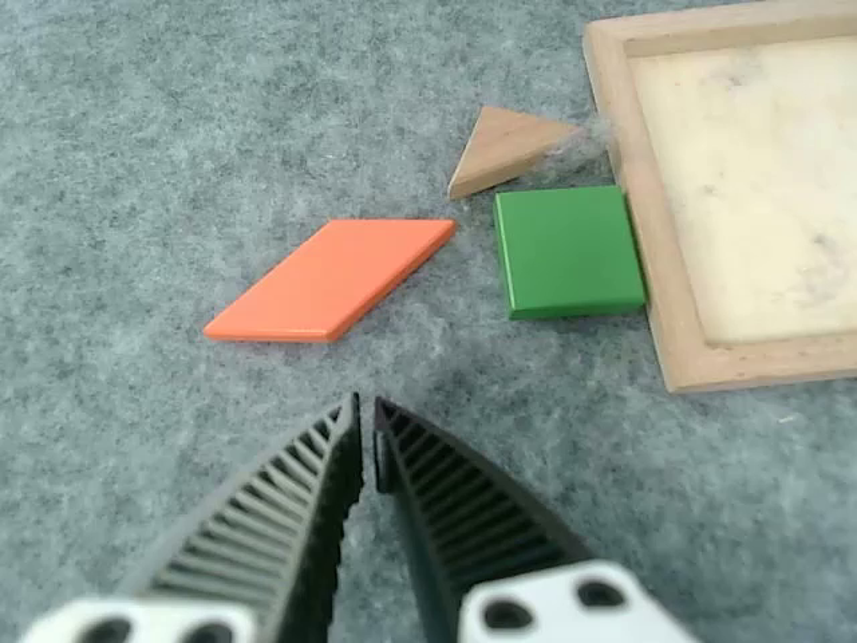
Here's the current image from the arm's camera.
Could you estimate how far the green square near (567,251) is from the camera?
Depth: 6.1 inches.
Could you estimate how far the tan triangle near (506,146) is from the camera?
Depth: 6.8 inches.
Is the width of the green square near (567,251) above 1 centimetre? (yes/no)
yes
